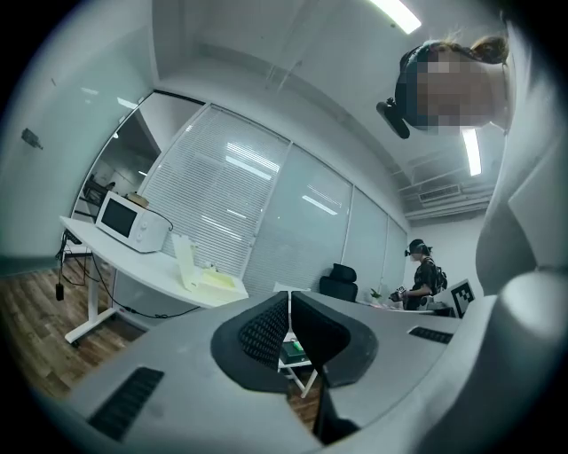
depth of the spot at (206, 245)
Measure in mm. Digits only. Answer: 1007
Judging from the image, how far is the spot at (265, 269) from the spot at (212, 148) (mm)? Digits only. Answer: 1276
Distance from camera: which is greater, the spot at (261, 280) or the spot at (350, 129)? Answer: spot at (350, 129)
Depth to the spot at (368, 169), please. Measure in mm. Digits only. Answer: 2107
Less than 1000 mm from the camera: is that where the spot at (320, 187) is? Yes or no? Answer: No.
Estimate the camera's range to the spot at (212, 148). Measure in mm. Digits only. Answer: 1103
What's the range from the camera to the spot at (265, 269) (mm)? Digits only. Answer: 1197
